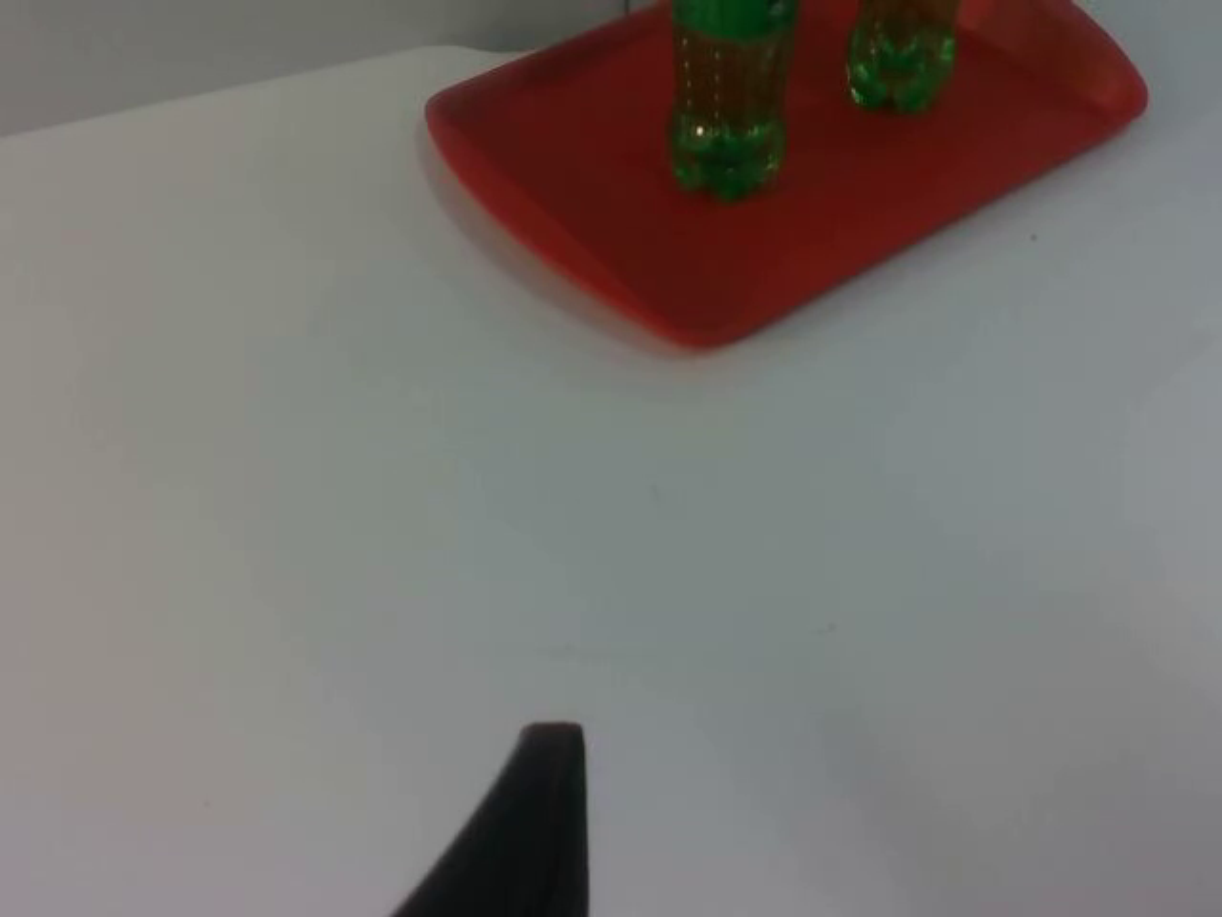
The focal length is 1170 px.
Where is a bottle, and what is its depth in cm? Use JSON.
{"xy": [732, 42], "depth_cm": 56.1}
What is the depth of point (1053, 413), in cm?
53.8
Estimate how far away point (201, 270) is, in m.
0.605
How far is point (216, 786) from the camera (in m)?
0.423
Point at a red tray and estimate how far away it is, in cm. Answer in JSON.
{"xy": [554, 138], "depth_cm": 67.0}
